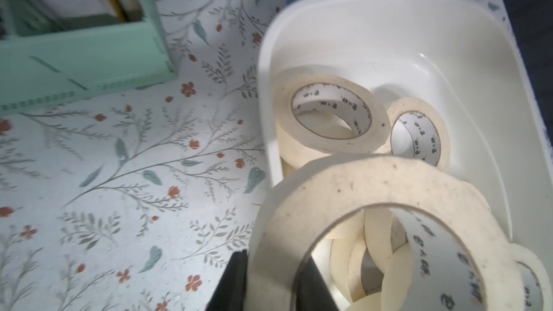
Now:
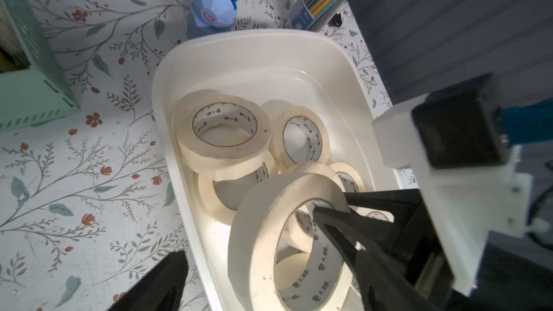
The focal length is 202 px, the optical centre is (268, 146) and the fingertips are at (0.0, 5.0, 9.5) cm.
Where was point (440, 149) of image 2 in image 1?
out of view
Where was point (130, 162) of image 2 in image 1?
[216, 139]
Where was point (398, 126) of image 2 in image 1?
out of view
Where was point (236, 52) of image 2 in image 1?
[354, 19]
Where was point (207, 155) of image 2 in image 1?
[311, 145]
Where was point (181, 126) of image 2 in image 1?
[278, 106]
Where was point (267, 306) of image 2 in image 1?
out of view
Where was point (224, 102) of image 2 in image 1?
[326, 83]
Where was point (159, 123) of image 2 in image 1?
[263, 96]
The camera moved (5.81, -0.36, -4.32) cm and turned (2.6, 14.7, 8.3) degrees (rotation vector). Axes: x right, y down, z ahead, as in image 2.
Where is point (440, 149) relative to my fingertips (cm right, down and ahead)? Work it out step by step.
Same point in image 1: out of view, so can't triangulate
Depth by eye ≈ 9.9 cm
Right of the camera = (x − centre x) × depth / focal length = (440 − 268) × 9.9 / 202 = 8.4 cm
Down from the camera = (y − centre y) × depth / focal length = (149 − 146) × 9.9 / 202 = 0.1 cm
From the fingertips = (right, down, depth) − fingertips = (8.4, 0.1, 9.9) − (0.0, 5.0, 9.5) = (8.4, -4.9, 0.4) cm
Would closing now pinch that exact spot? no
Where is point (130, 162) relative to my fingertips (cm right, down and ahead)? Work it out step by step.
Same point in image 1: (216, 139)
Lens distortion: small
With the camera's turn undone = (216, 139) rotated by (-2.6, -14.7, -8.3) degrees = (156, 160)
Parallax in x = 156 − 130 = 26 px
Pixels from centre = 156 − 268 = -112 px
Depth = (focal length × move right − pixels from centre × move ahead) / parallax = (202 × 5.81 − (-112) × (-4.32)) / 26 = (1173.62 − 483.84) / 26 = 689.78 / 26 = 26.5 cm
Right of the camera ≈ -18.2 cm
Down from the camera ≈ 1.9 cm
From the fingertips = (right, down, depth) − fingertips = (-18.2, 1.9, 26.5) − (0.0, 5.0, 9.5) = (-18.2, -3.1, 17.0) cm
Would closing now pinch that exact spot? no
